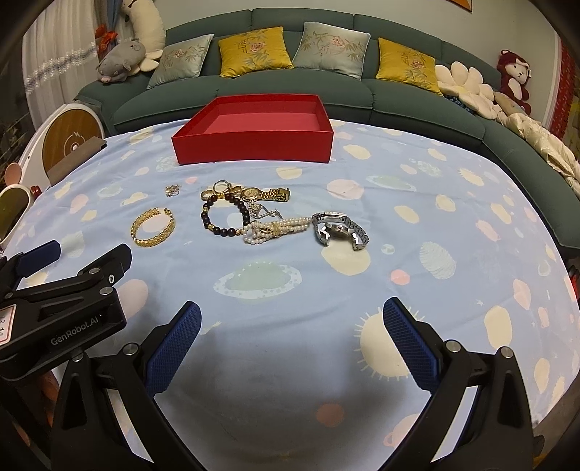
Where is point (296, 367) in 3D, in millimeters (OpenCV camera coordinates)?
(4, 92, 136)

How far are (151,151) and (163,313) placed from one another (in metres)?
0.32

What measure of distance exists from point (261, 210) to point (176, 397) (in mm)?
200

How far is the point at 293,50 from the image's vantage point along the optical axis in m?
1.01

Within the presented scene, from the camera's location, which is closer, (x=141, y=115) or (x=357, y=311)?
(x=357, y=311)

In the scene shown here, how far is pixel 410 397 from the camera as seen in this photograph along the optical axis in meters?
0.11

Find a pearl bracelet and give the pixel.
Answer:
[275,228]

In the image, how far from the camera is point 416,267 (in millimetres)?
191

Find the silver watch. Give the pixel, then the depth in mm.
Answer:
[340, 230], 210 mm

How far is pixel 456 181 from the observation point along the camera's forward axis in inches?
11.92

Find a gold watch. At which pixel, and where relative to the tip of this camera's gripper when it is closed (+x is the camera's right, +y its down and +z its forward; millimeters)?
(266,193), offset (-29, -85, 129)

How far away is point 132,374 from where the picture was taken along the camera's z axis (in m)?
0.05

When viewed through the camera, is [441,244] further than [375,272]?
Yes

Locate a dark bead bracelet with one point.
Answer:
(225, 214)

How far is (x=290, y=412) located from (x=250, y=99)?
1.760ft

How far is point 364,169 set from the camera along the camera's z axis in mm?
304

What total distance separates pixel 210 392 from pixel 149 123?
123.6 cm

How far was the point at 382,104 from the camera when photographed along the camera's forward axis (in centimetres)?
79.1

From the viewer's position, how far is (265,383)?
12.8 centimetres

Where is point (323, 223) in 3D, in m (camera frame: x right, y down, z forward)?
(0.035, -0.012, 0.230)

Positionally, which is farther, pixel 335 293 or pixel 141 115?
pixel 141 115
